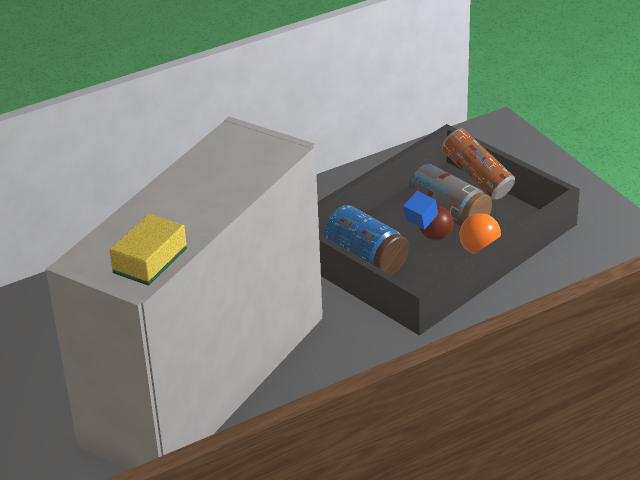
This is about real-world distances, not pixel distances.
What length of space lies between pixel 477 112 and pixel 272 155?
209.5 cm

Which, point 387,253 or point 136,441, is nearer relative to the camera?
point 136,441

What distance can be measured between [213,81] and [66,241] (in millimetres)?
391

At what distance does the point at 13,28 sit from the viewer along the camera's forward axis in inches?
186.49

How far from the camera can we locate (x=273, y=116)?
285.4cm

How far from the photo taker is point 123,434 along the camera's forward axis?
216.0 centimetres

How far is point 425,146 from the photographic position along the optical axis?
272.3 cm

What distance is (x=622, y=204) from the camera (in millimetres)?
2676

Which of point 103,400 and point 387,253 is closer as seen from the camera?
point 103,400

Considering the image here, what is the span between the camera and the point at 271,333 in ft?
7.608

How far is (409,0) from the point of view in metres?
2.876

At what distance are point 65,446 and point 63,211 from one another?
598 mm

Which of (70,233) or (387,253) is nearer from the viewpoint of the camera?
(387,253)

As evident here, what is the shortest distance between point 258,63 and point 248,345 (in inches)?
27.32

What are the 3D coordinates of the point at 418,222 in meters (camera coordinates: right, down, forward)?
(0.164, -0.029, 2.550)

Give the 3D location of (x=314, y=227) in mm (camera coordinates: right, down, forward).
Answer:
(-8, -19, 2336)

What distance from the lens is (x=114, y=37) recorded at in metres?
4.670

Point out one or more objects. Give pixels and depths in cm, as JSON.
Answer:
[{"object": "sponge", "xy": [148, 249], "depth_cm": 200.5}]
